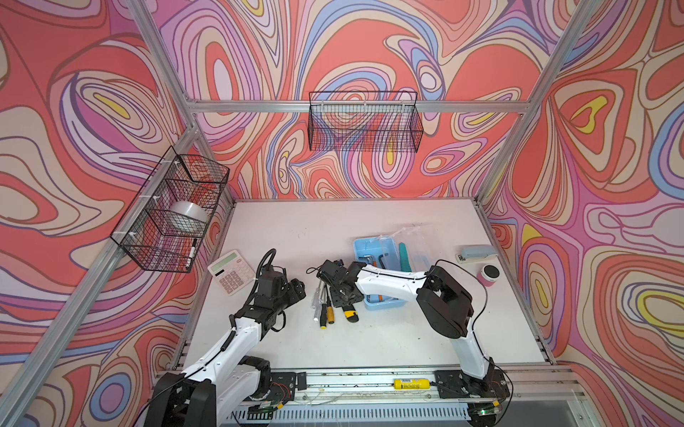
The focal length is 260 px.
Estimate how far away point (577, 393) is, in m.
0.75
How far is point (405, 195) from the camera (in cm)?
127.5
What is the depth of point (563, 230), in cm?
79.7
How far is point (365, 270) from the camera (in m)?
0.66
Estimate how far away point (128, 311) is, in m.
0.68
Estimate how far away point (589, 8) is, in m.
0.71
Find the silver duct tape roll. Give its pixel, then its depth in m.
(184, 217), 0.707 m
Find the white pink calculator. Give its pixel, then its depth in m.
(233, 273), 0.958 m
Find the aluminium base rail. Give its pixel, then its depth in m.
(531, 384), 0.768 m
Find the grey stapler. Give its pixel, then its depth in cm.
(470, 252), 98.6 cm
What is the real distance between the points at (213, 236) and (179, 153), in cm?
40.0
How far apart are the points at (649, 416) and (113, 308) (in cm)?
125.9
